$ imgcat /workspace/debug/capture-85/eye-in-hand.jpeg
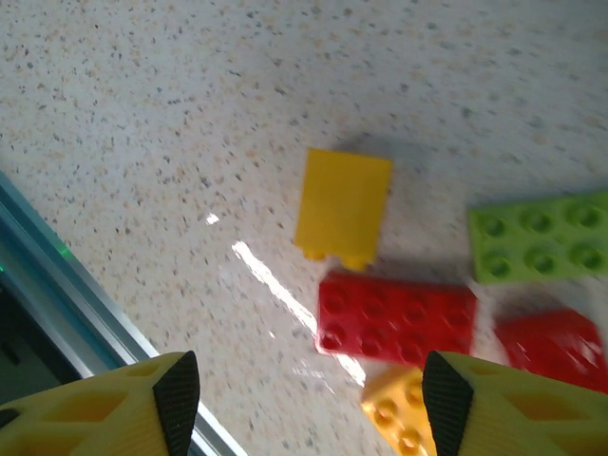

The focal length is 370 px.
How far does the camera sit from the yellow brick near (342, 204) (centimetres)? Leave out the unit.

13.8

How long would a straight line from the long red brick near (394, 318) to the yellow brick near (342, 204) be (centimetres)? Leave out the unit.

5.1

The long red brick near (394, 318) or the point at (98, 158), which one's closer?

long red brick near (394, 318)

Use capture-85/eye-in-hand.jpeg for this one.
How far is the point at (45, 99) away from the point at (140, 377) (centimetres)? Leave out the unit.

19.5

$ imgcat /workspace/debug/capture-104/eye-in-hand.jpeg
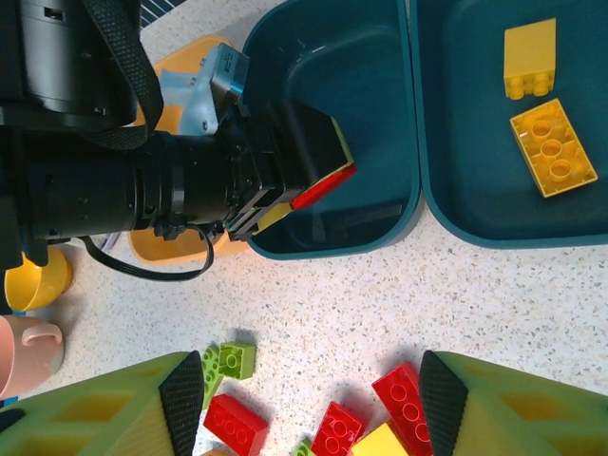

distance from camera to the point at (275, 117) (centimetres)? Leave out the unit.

23.5

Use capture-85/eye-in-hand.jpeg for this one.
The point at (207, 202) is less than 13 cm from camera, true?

no

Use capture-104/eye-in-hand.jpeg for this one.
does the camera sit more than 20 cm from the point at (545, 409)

no

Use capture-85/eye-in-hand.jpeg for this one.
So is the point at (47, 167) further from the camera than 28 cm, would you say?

no

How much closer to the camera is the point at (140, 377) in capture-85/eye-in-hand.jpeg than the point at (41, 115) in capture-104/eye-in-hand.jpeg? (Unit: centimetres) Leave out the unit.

7.6

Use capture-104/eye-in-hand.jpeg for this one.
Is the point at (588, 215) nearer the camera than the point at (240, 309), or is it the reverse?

point at (588, 215)

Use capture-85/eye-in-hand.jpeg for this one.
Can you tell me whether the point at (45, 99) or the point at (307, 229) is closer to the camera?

point at (307, 229)

